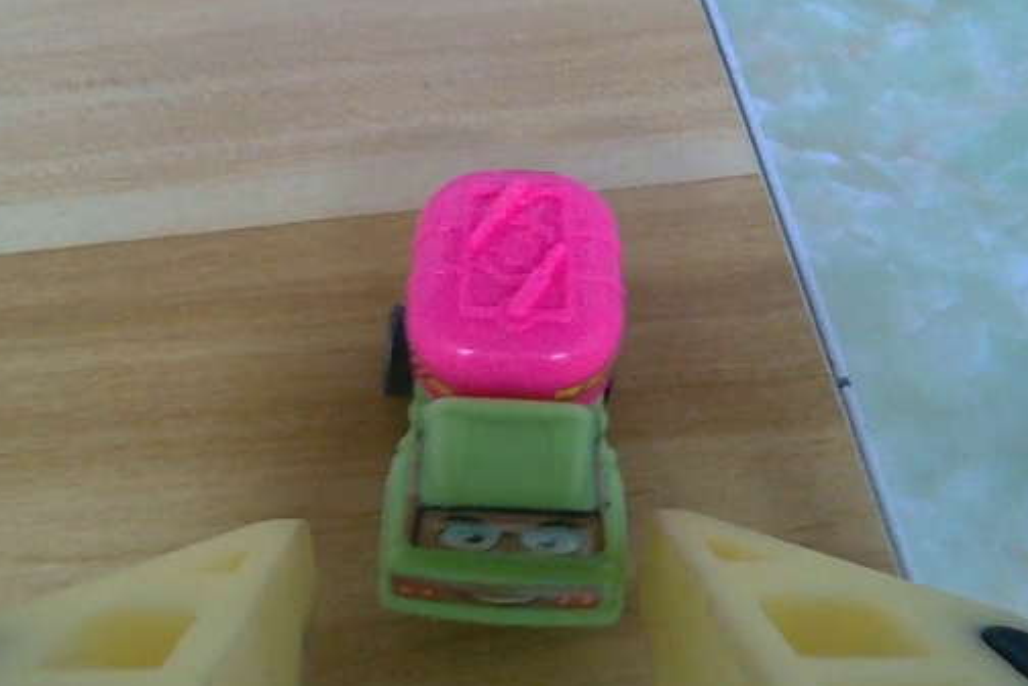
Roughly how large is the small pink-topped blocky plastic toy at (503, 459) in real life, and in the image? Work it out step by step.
Real size ≈ 5.5 cm
Edges: (503, 172), (503, 623)
Size in pixels = 623 - 172 = 451 px
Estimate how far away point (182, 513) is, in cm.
11.0
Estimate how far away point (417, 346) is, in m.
0.091
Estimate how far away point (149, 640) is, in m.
0.072
